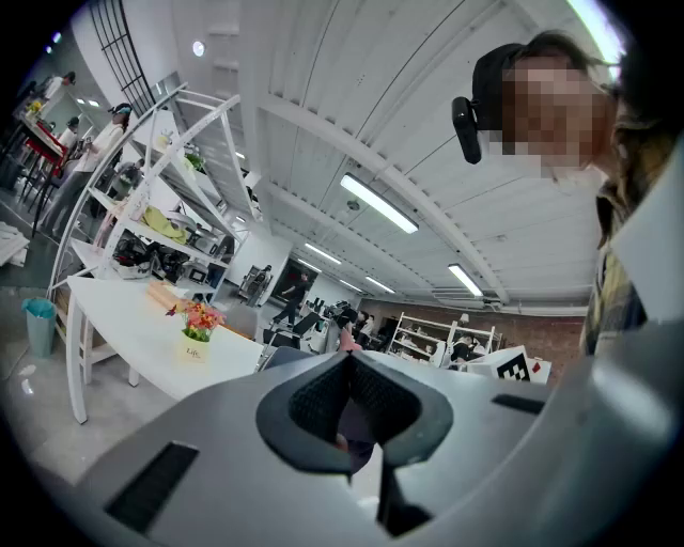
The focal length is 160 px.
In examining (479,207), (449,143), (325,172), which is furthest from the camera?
(325,172)

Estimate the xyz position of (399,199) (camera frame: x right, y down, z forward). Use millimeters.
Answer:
(786, -1088, 2181)

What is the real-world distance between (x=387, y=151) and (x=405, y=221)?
903mm

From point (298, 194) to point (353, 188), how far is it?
1.82 meters

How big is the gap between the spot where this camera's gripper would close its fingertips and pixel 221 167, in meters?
1.99

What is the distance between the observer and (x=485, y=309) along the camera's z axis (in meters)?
3.27

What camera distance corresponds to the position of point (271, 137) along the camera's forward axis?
6.229 feet

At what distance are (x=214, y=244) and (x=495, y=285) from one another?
4766 mm

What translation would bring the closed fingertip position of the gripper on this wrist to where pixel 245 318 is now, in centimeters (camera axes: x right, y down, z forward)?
(-97.7, 38.9, 127.7)

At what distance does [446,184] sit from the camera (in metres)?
1.59

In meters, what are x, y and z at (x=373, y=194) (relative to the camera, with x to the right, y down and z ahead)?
(0.340, -0.954, 1.832)

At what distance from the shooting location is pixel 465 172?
1334 mm

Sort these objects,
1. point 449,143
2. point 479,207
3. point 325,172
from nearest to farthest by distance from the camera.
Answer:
point 449,143 < point 479,207 < point 325,172

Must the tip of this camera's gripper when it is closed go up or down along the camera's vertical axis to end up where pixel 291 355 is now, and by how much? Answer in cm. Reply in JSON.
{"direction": "down", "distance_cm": 43.4}

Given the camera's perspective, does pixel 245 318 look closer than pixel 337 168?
Yes

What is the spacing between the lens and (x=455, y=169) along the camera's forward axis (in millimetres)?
1368

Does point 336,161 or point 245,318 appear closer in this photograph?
point 245,318

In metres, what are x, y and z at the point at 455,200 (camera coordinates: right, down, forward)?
(1.401, -0.930, 1.717)

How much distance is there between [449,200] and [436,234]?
78.7 centimetres

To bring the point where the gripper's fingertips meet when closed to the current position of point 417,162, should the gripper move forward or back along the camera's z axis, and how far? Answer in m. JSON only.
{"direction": "forward", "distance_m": 1.425}

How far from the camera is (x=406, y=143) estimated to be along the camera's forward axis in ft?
4.53

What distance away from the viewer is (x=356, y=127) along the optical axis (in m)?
1.43

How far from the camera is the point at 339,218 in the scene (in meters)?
3.41

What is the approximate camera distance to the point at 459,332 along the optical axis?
335.0 centimetres

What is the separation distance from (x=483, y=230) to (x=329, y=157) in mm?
2428

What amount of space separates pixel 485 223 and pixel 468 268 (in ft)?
4.49
